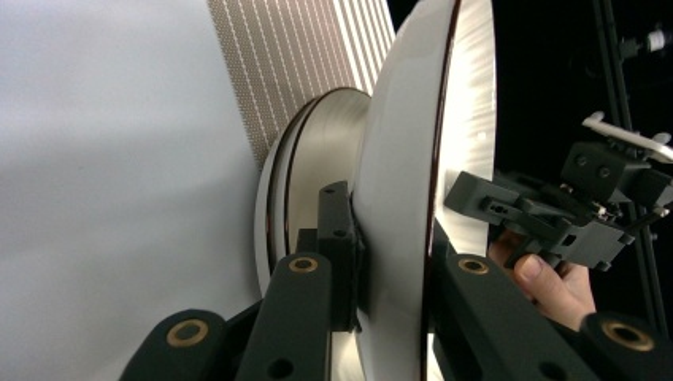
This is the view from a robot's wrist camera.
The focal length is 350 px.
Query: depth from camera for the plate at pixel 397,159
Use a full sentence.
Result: Measured from the camera, the plate at pixel 397,159 is 7.9 centimetres away.
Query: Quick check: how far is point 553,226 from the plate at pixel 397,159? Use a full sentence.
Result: The distance from point 553,226 to the plate at pixel 397,159 is 16.7 centimetres.
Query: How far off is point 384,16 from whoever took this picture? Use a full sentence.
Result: Looking through the camera, point 384,16 is about 40.4 centimetres away.
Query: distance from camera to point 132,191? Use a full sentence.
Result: In this image, the depth of point 132,191 is roughly 12.7 centimetres.
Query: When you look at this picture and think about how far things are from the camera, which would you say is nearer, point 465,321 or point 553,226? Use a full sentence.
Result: Of point 465,321 and point 553,226, the camera is closer to point 465,321.
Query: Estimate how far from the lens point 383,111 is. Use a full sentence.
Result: From the viewpoint of this photo, point 383,111 is 8.6 centimetres away.
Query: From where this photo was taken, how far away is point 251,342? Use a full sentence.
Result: The estimated depth of point 251,342 from the camera is 5.2 centimetres.
